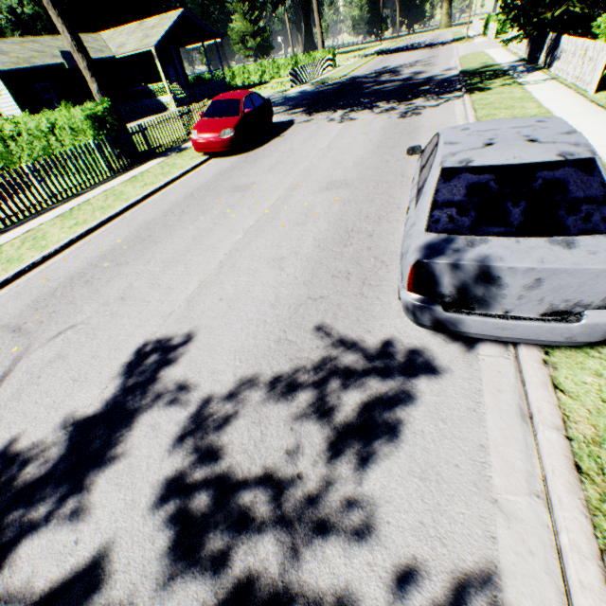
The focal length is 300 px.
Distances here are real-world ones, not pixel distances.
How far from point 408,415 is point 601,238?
6.98 ft

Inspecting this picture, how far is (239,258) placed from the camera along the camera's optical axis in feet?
17.8

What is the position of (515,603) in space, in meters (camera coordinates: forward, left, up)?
(1.82, -1.28, -1.81)

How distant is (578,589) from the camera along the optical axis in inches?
69.0

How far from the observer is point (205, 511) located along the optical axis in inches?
96.3

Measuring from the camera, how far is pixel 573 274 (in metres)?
2.30

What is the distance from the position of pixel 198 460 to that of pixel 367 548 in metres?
1.58

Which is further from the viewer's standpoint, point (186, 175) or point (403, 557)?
point (186, 175)

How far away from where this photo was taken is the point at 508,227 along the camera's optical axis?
2.64m

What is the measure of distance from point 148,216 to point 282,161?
4449 mm

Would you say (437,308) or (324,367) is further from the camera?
(324,367)

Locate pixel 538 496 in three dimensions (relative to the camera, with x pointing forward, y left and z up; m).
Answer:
(2.20, -1.71, -1.40)

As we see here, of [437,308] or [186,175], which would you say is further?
[186,175]

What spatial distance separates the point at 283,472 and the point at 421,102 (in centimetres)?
1565

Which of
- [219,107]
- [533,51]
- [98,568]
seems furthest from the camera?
[533,51]

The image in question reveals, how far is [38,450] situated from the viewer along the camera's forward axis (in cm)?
311

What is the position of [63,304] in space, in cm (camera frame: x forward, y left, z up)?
(520, 411, -2)

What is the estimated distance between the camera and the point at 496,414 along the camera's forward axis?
8.80 feet

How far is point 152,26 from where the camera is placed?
27.3 m

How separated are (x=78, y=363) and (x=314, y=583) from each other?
3.80 m

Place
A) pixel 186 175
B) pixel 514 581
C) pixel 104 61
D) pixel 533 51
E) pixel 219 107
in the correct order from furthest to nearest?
pixel 104 61 > pixel 533 51 > pixel 219 107 > pixel 186 175 > pixel 514 581

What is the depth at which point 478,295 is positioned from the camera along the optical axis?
8.72 ft

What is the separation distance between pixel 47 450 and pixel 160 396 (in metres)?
1.15
